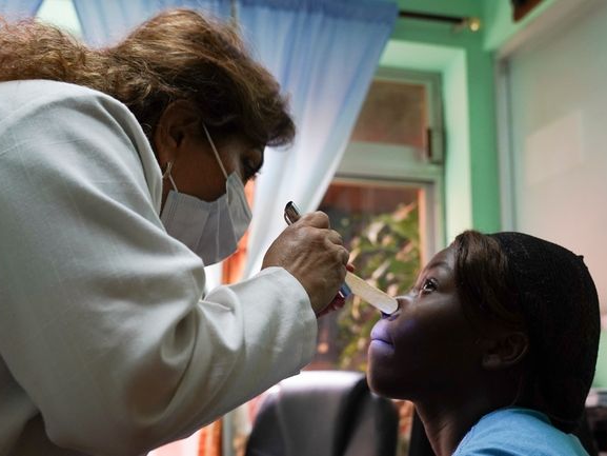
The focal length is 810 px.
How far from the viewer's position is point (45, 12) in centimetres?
276

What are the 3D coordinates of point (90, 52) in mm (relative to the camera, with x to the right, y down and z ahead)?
(-268, -221, 1013)

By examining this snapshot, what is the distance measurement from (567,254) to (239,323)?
646 millimetres

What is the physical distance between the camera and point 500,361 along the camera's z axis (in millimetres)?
1185

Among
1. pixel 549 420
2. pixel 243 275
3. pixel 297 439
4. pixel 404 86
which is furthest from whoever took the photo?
pixel 404 86

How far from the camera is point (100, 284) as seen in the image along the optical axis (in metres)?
0.69

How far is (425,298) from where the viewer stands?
1.26m

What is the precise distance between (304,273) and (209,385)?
0.20 meters

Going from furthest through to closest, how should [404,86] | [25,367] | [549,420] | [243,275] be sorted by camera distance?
1. [404,86]
2. [243,275]
3. [549,420]
4. [25,367]

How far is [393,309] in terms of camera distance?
1267mm

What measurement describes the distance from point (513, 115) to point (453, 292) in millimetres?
1924

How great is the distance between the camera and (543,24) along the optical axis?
2764 mm

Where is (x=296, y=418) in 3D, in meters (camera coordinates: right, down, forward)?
(-0.02, 0.47, 1.98)

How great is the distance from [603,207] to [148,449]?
2.02m

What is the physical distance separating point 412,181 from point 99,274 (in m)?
2.51

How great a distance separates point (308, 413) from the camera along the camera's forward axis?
196 cm

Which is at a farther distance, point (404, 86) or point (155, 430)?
point (404, 86)

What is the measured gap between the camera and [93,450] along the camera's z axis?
2.34 feet

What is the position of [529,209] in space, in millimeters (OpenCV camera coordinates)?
(800, -67, 2858)

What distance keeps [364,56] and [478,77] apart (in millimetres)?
483

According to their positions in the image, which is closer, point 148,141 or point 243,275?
point 148,141

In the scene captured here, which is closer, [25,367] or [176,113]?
[25,367]

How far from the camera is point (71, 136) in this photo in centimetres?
74
